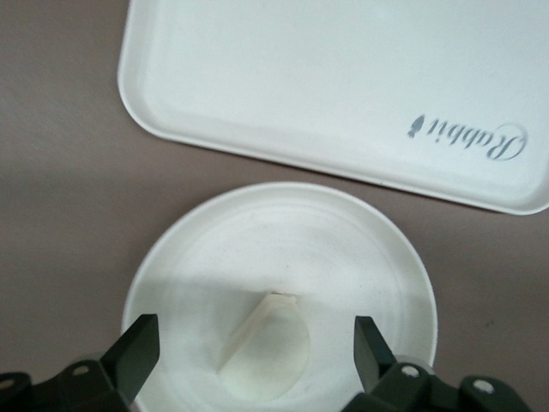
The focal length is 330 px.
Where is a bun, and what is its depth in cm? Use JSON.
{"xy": [267, 352], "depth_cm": 20.8}
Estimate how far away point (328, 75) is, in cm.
21.1
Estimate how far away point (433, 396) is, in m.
0.098
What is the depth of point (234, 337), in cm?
21.7
